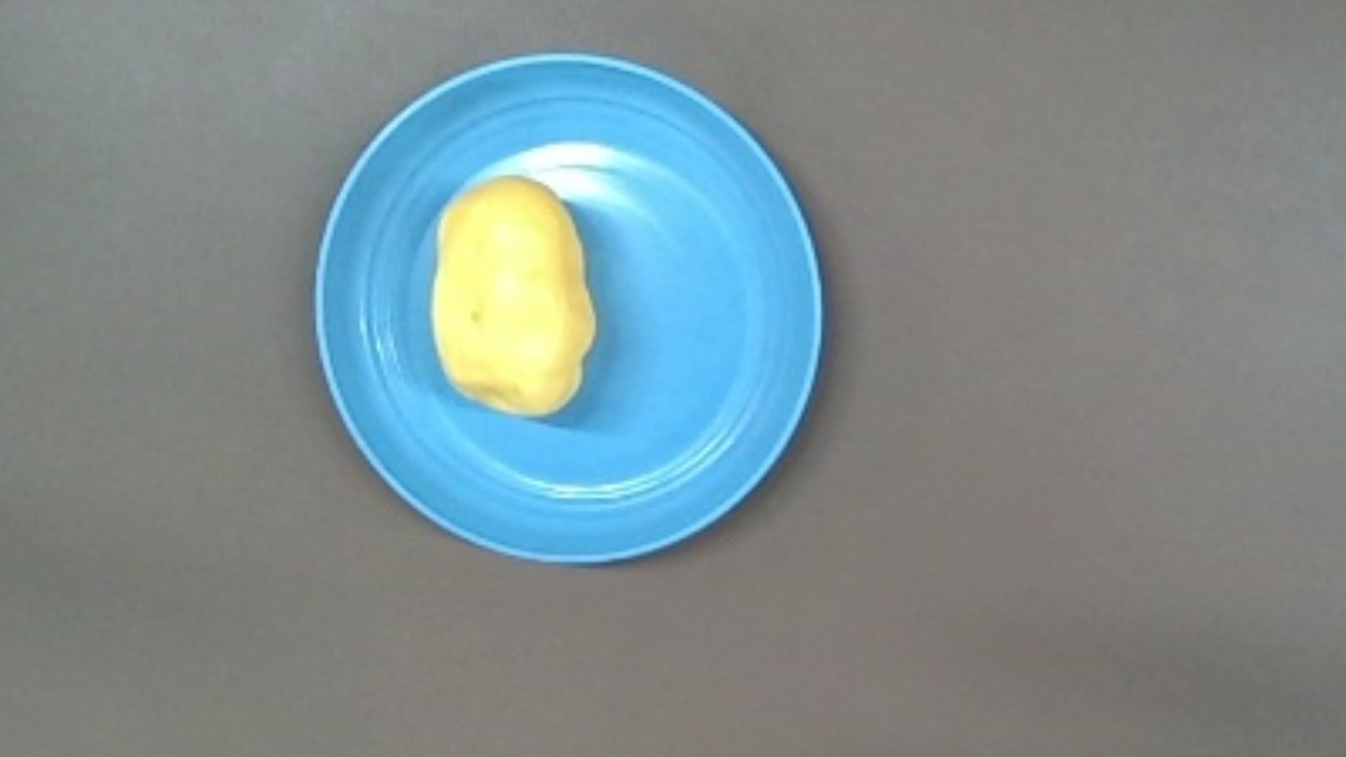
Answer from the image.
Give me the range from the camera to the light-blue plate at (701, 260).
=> 523 mm
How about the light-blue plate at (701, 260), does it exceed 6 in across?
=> yes
